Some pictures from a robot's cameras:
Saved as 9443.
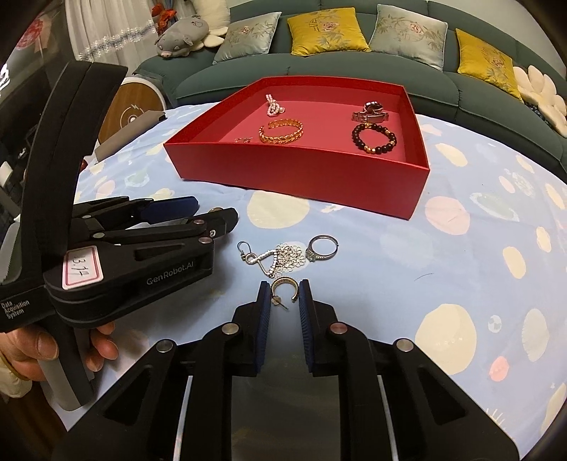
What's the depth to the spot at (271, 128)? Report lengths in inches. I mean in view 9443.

10.8 inches

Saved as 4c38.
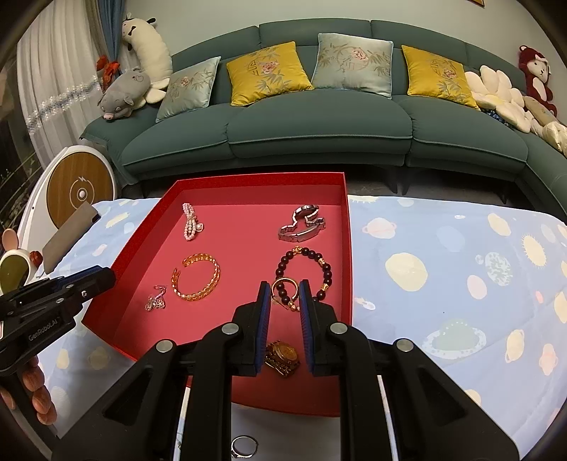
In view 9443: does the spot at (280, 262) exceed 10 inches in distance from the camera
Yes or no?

no

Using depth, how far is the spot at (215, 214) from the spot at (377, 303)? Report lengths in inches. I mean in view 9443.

4.9 inches

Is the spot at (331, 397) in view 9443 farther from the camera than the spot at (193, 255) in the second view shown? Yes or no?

no

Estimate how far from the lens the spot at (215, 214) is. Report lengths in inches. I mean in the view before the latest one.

5.9 inches

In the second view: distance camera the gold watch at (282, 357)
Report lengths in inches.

5.5 inches

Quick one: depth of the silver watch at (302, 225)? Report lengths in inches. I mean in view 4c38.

10.2 inches

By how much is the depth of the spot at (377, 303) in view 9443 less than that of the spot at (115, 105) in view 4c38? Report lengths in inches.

26.4 inches

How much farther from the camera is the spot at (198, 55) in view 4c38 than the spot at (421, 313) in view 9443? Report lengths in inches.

38.2 inches

